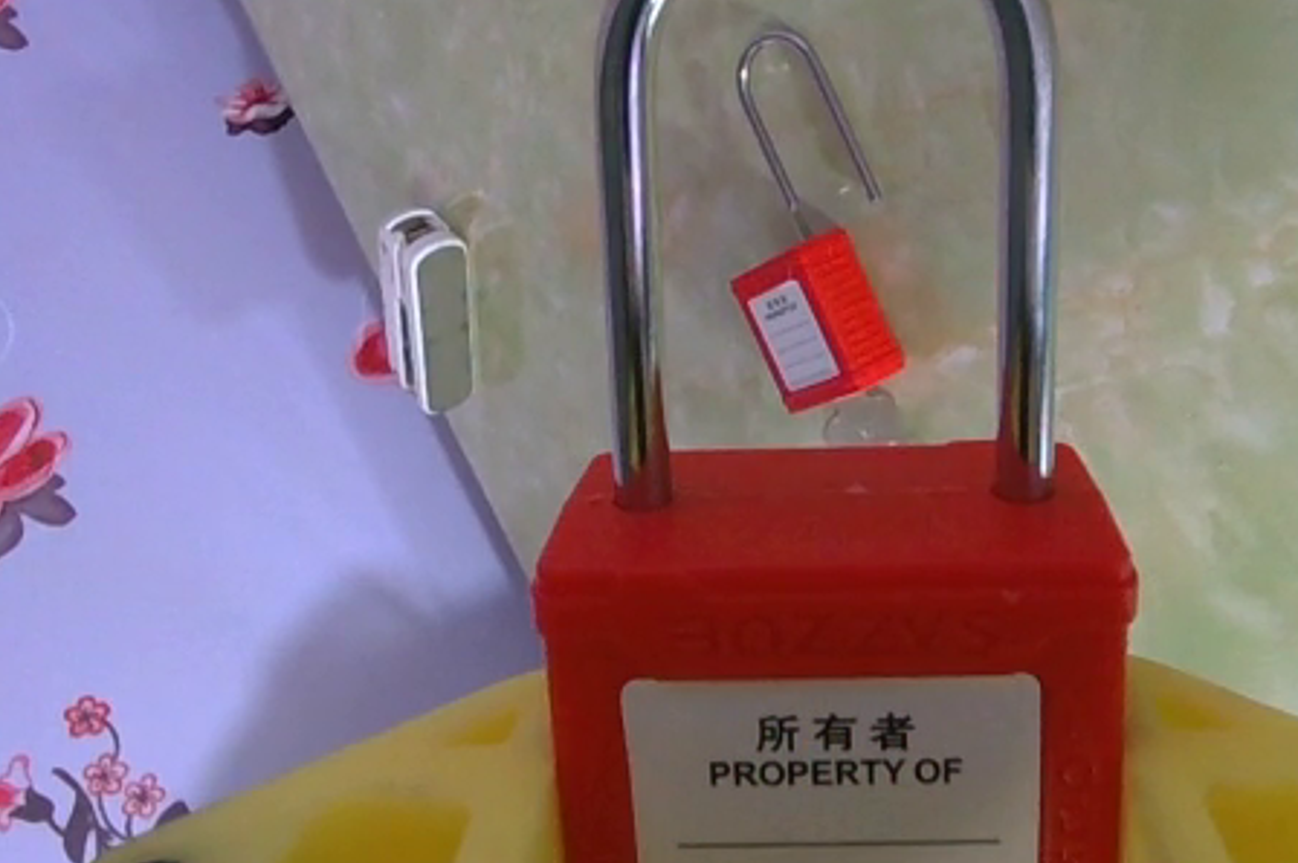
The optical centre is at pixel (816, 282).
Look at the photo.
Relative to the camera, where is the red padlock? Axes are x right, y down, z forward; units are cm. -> 0.1, 2.0, 7.0
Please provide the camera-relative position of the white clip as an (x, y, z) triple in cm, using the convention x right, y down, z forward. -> -18.1, 1.3, 52.5
